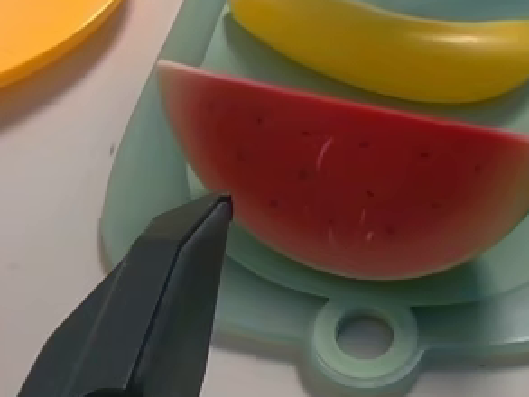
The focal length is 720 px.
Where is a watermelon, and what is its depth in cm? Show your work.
Position in the image: (361, 190)
Opposite edges: (187, 154), (518, 222)
Span in pixels = √((518 - 187)² + (222 - 154)²) = 338 px
Physical span ≈ 10.6 cm
Distance from the camera = focal length · physical span / span in pixels = 720 · 10.6 / 338 = 22.6 cm
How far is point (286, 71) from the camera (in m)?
0.324
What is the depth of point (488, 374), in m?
0.221
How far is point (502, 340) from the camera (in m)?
0.226
